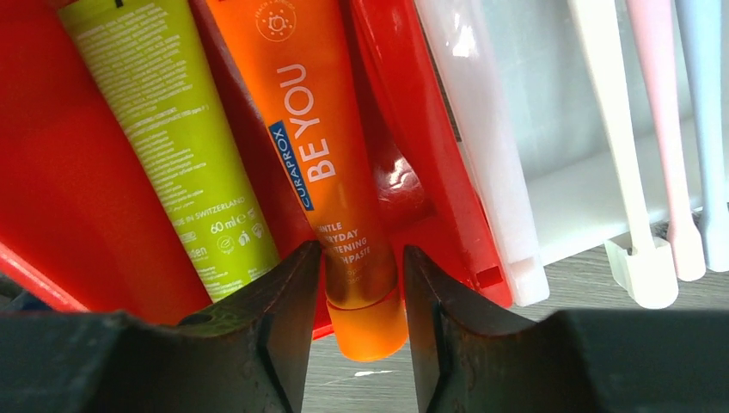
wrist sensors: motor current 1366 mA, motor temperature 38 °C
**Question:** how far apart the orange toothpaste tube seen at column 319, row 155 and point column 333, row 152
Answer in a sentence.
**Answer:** The straight-line distance between the orange toothpaste tube seen at column 319, row 155 and point column 333, row 152 is 0.5 cm.

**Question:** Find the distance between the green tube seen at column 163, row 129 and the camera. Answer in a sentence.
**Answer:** From the lens, the green tube seen at column 163, row 129 is about 12.7 cm away.

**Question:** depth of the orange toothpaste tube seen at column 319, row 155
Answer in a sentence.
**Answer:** The z-distance from the camera to the orange toothpaste tube seen at column 319, row 155 is 12.0 cm.

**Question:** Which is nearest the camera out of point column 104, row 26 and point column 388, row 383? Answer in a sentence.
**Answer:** Weighing point column 104, row 26 against point column 388, row 383 for camera distance, the nearer is point column 104, row 26.

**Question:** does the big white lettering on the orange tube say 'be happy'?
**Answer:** no, the big white lettering says 'be you'.

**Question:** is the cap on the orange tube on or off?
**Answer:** the cap is on, so the tube is closed.

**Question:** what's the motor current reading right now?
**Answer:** 1366 mA

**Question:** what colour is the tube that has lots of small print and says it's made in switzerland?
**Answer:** lime green

